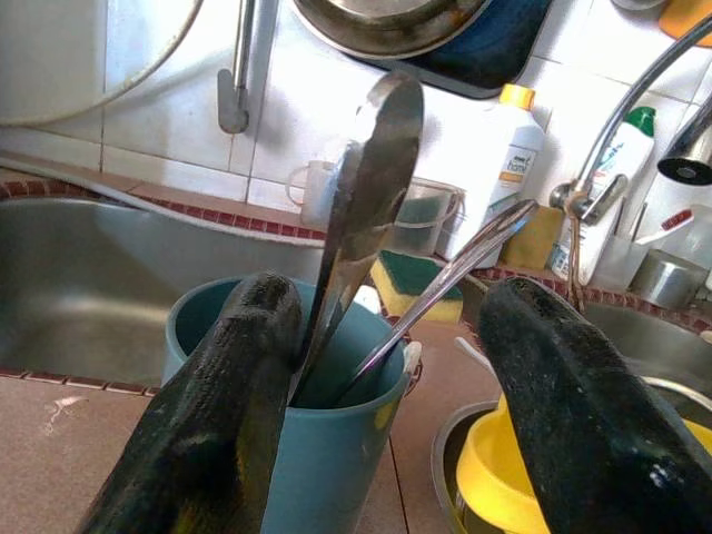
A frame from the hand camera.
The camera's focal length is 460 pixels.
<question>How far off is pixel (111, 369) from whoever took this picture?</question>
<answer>47.7cm</answer>
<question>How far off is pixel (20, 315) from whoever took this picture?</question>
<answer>47.2cm</answer>
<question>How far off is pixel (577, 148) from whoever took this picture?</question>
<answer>62.8cm</answer>
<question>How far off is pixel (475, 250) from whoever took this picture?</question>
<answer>15.8cm</answer>
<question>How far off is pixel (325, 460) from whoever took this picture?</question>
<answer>13.0cm</answer>
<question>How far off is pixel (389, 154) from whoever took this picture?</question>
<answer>8.8cm</answer>
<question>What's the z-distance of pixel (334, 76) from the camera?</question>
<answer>56.3cm</answer>
